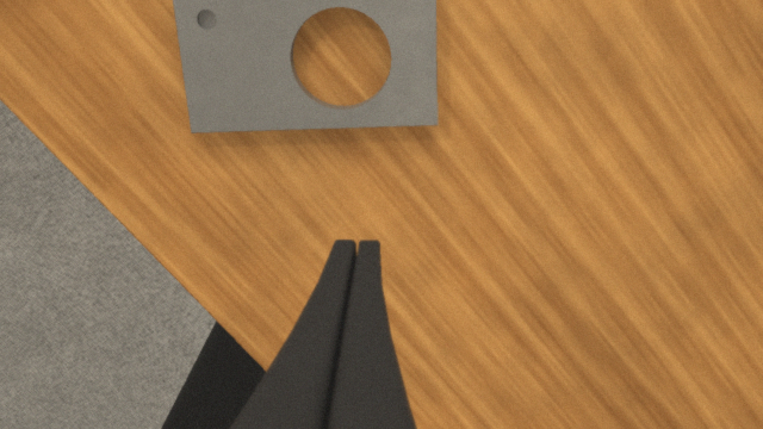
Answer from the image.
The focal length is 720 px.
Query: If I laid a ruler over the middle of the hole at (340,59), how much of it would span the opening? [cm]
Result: 5 centimeters
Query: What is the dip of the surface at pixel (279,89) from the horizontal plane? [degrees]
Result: 0 deg
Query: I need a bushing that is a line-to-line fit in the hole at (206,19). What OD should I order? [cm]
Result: 1 centimeter
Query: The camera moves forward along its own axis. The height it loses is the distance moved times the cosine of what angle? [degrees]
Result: 21 deg
